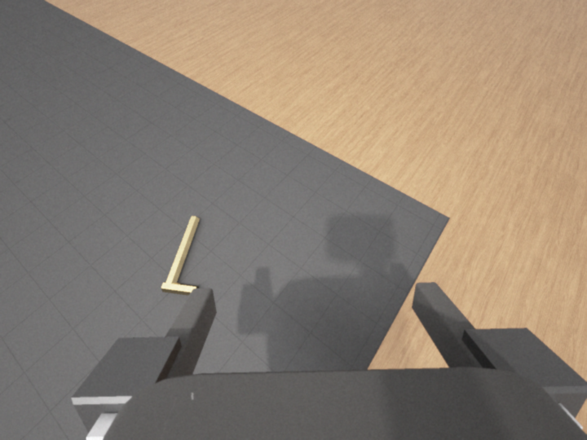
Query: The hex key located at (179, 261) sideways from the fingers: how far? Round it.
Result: Left by 10 cm.
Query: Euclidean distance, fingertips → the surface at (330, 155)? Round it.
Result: ~19 cm.
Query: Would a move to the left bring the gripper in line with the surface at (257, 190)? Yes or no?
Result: Yes.
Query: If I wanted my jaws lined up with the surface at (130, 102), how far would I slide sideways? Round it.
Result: Left by 21 cm.
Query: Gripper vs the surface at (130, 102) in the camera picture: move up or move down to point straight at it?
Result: Up.
